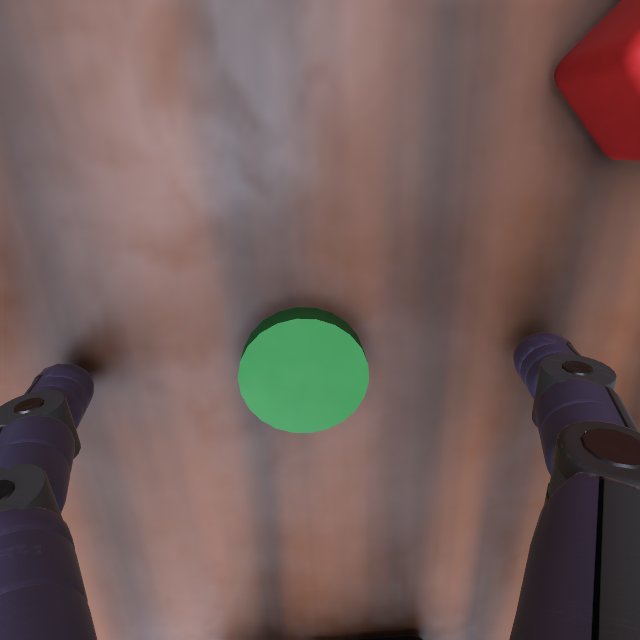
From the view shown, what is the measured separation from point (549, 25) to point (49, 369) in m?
0.170

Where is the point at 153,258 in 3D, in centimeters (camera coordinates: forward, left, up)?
(13.0, 5.1, 1.9)

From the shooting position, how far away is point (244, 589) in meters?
0.186

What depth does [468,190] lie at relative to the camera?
12.7 cm

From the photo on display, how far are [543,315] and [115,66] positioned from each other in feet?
0.482

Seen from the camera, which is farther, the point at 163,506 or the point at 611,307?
the point at 163,506

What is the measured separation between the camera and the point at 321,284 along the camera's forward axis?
13.5 centimetres

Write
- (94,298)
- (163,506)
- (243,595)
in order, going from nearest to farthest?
(94,298) → (163,506) → (243,595)

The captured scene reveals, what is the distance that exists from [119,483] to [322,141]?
14.2cm

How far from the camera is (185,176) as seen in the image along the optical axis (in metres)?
0.121

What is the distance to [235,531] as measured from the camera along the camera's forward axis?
173 mm

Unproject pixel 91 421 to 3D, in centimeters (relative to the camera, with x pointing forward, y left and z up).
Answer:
(15.0, 8.1, -3.6)

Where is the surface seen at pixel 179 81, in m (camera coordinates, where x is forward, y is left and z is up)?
(0.112, 0.037, 0.063)

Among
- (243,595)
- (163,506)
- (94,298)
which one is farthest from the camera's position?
(243,595)

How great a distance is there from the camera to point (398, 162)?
4.83 inches

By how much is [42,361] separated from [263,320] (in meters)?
0.074

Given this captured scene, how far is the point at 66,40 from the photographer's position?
0.108 meters

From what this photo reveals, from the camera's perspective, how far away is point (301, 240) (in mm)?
130

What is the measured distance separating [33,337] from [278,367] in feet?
0.262

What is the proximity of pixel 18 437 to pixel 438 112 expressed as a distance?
0.132 metres

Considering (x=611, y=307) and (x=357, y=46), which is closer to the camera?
(x=357, y=46)

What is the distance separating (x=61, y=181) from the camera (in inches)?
4.73
